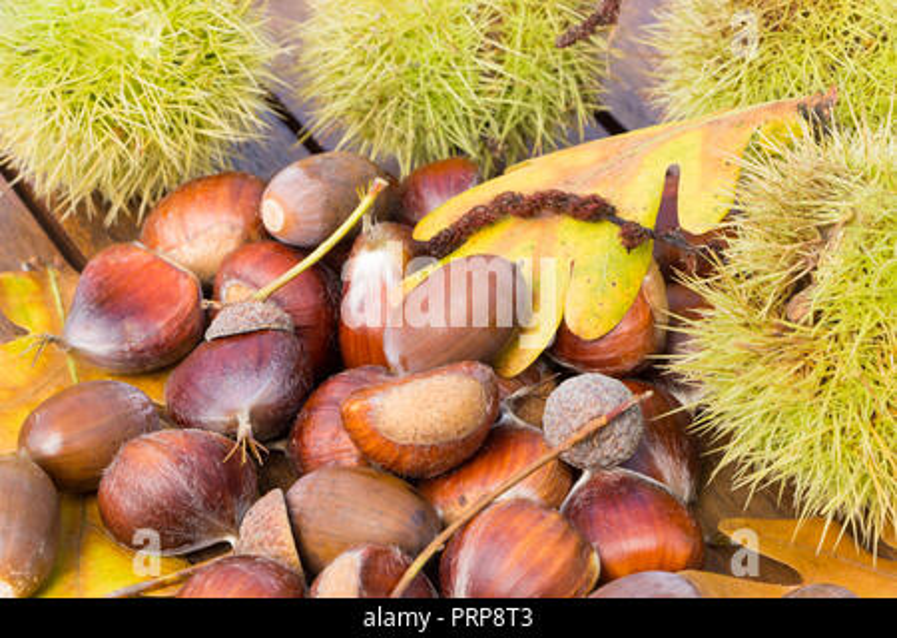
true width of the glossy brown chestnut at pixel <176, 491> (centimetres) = 3
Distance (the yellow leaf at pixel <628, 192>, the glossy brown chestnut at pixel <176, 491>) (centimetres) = 11
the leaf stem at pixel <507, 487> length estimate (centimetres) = 6
